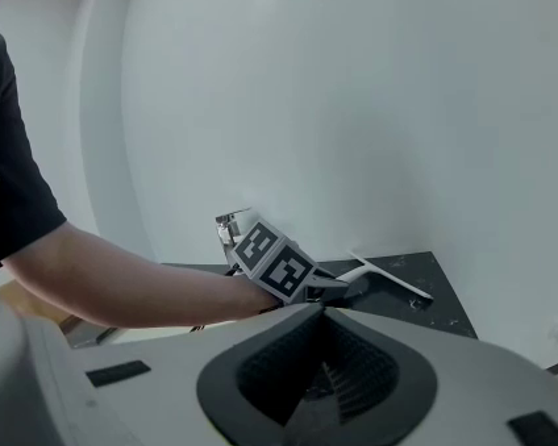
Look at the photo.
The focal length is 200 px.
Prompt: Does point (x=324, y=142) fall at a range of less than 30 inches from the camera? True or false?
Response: true

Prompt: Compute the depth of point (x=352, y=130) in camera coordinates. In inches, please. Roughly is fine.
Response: 15 inches

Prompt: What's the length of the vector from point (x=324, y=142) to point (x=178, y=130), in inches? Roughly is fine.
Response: 19 inches

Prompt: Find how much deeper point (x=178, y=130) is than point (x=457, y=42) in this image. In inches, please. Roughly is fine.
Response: 15 inches

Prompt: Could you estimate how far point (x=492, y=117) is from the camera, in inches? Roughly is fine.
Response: 9 inches

